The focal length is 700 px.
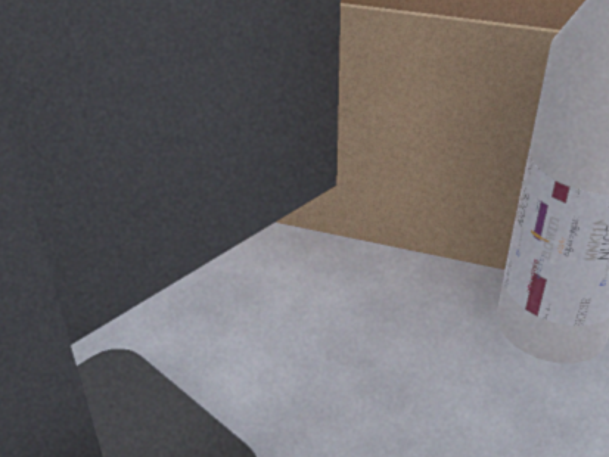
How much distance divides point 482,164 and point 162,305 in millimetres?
288

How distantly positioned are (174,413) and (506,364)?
0.247 m

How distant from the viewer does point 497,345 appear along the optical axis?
548 millimetres

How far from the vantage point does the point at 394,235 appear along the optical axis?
0.642 m

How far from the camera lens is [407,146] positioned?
0.584 metres

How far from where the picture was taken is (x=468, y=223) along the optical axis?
0.607 m

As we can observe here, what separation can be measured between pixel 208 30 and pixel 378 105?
0.229 m

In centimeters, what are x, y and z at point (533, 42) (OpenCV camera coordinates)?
(16.5, -13.5, 49.9)

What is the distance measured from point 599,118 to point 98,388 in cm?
38.1

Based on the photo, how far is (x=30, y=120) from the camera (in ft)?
1.046

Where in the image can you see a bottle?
(599, 149)

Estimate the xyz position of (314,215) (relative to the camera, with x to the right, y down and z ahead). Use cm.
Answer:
(1.0, -1.2, 66.1)

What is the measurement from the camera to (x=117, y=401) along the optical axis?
498 mm

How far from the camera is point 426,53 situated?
0.532 m

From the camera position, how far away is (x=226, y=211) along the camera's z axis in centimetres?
44.2
